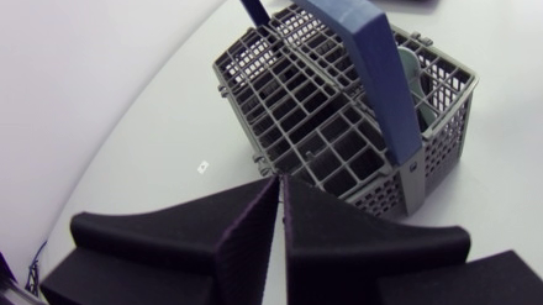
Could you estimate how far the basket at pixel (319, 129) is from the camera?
7 inches
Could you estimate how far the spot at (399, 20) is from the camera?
14 inches
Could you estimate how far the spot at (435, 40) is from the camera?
12 inches
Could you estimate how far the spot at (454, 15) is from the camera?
12 inches
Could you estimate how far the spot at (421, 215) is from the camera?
9 inches
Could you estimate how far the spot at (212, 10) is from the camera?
28 inches
